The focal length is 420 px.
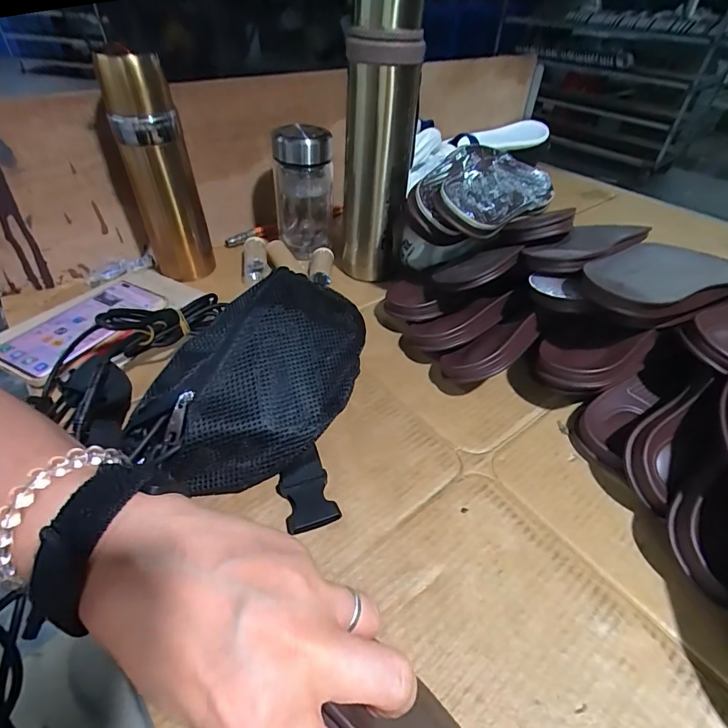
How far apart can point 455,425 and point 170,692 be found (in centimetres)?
30.2

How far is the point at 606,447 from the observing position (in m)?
0.366

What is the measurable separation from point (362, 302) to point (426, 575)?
33.7cm

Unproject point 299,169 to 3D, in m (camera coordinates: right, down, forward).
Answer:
(-0.080, -0.243, 0.529)

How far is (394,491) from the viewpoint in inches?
13.62

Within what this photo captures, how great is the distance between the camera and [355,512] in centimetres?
33.2

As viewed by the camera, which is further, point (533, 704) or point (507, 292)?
point (507, 292)

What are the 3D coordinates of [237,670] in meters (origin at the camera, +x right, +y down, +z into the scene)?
(-0.041, 0.100, 0.139)

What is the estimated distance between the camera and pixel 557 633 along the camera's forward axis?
0.274m

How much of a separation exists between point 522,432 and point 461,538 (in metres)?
0.128

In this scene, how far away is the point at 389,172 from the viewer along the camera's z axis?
1.626 ft

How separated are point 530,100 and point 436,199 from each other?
0.621 meters

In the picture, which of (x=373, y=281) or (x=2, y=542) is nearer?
(x=2, y=542)

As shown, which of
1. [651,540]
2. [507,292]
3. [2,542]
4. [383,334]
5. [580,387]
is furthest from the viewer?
[383,334]

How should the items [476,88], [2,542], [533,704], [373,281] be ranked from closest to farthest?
[2,542], [533,704], [373,281], [476,88]

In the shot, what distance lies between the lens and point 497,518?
0.330 m

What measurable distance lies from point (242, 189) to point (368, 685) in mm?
657

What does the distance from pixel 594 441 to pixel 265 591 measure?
1.063ft

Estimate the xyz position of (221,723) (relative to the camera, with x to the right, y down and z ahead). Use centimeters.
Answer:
(-4.5, 11.3, 13.3)

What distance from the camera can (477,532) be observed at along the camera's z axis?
0.321 meters

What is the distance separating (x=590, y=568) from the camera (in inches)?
12.00

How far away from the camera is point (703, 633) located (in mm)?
278

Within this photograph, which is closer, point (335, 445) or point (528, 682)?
point (528, 682)
